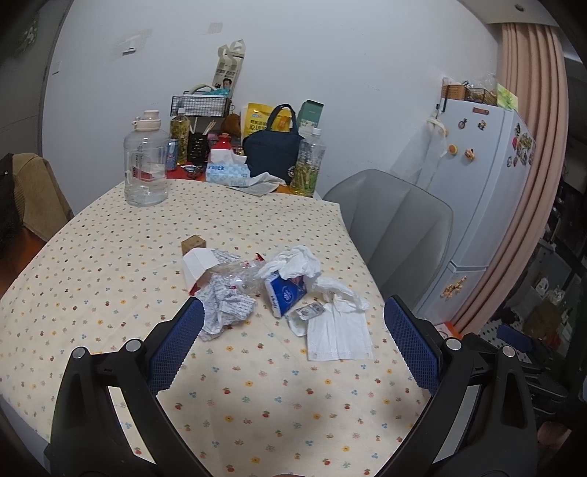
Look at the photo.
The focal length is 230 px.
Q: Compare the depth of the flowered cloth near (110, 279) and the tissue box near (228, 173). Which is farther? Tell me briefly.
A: Probably the tissue box.
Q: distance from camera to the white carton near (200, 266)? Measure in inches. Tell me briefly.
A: Roughly 11.1 in from the viewpoint.
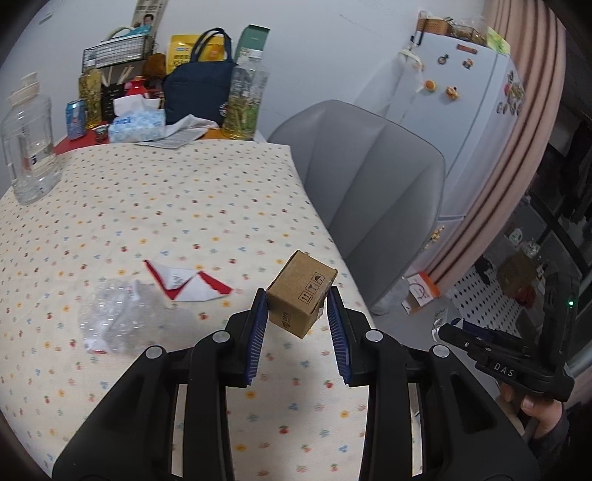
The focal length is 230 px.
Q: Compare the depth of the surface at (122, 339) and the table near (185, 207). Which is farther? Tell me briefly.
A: Probably the table near (185, 207).
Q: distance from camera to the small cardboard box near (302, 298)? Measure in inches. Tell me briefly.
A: Roughly 4.4 in from the viewpoint.
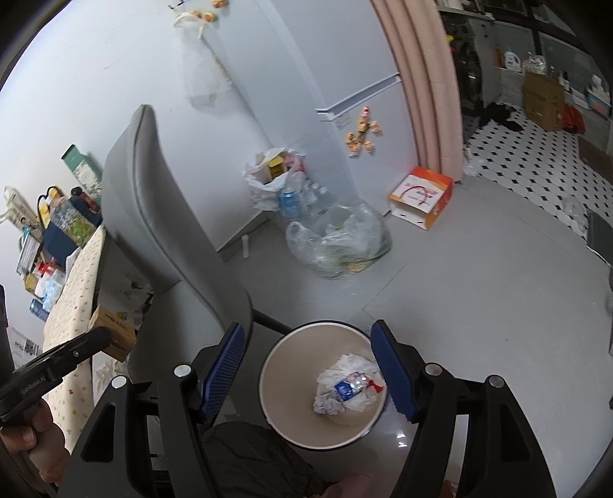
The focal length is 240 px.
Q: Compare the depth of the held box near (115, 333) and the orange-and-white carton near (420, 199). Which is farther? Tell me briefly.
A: Probably the orange-and-white carton.
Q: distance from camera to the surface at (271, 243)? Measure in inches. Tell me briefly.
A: Roughly 49.1 in from the viewpoint.
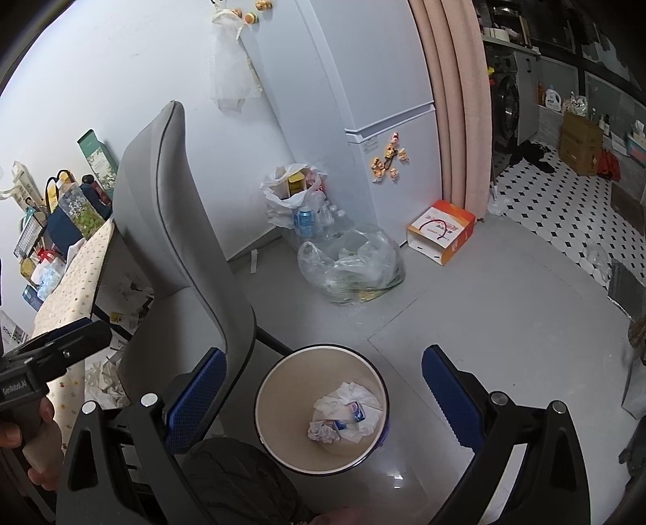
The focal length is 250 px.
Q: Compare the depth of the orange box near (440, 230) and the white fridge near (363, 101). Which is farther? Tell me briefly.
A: Probably the orange box.
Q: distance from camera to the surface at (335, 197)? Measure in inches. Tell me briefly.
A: Roughly 41.6 in from the viewpoint.
